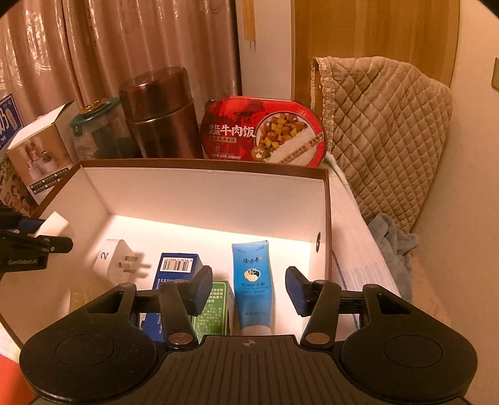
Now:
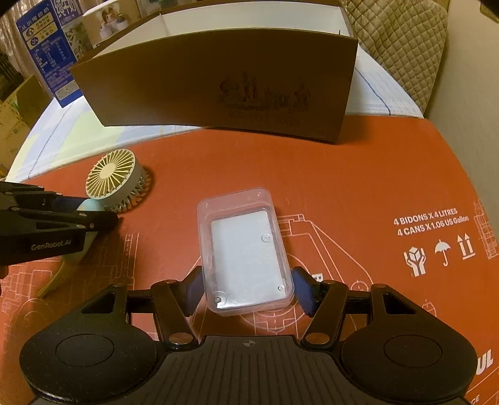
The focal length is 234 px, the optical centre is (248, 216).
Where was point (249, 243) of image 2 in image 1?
out of view
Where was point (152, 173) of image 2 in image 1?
out of view
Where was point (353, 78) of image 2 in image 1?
hidden
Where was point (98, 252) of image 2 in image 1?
out of view
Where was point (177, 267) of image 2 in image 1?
out of view
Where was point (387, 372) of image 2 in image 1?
on the gripper
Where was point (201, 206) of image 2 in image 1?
out of view
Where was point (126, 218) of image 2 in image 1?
out of view
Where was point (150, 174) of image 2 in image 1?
out of view
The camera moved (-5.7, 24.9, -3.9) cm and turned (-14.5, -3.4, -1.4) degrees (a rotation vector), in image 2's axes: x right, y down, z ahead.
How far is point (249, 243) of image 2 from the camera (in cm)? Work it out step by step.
In image 1: out of view, so can't triangulate
Estimated depth ≈ 14.9 cm
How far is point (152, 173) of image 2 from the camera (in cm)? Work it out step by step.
In image 1: out of view, so can't triangulate
Estimated depth ≈ 23.5 cm
